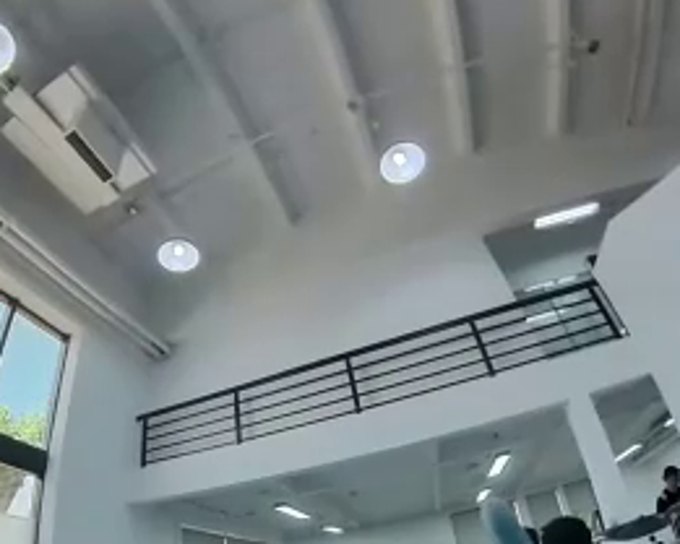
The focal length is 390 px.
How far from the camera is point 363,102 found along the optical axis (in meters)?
4.98

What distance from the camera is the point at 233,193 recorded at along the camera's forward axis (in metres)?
5.43

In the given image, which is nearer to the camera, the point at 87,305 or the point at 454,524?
the point at 87,305

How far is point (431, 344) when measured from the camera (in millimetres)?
4490

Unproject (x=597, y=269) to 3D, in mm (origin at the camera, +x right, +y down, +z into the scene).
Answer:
(2927, -168, 4308)

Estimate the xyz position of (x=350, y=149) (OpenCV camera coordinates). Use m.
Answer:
(0.161, -1.694, 5.638)

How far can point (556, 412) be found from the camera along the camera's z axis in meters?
4.45

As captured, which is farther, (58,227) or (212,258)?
(212,258)

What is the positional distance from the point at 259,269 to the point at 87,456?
3.54 m

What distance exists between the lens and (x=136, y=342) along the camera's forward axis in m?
5.20

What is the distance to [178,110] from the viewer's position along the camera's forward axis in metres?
4.49

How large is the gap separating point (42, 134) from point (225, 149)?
7.150ft

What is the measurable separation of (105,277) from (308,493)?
4.27m

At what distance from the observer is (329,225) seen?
599.4cm

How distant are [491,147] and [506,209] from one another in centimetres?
121.9

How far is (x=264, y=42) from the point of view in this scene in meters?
4.42

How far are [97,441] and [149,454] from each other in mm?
829

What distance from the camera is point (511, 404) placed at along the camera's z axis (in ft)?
12.29

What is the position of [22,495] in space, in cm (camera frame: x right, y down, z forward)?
(-326.4, 212.0, 274.0)

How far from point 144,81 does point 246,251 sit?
9.334 ft
